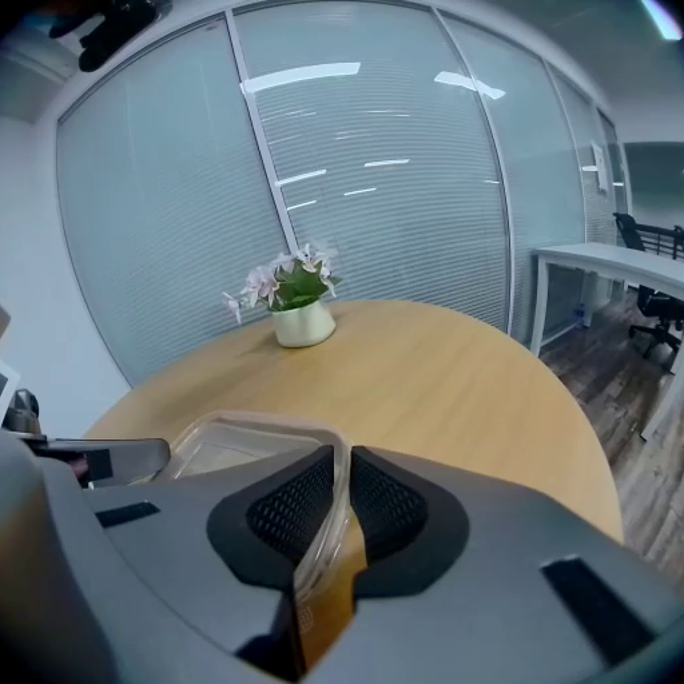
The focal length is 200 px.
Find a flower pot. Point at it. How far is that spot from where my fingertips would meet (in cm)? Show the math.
Where the fingertips would meet: pixel (335, 443), depth ~ 10.7 cm
Flower pot: pixel (306, 326), depth ~ 37.3 cm
Ahead = object depth - fingertip depth = 37.3 - 10.7 = 26.6 cm
Right of the fingertips ~ -7.0 cm
Down from the fingertips ~ -9.5 cm
Total distance = sqrt(ahead**2 + right**2 + down**2) = sqrt(26.6**2 + (-7.0)**2 + (-9.5)**2) = 29.1 cm
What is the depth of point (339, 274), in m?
0.775
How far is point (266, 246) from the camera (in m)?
0.672
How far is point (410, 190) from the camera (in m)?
0.671
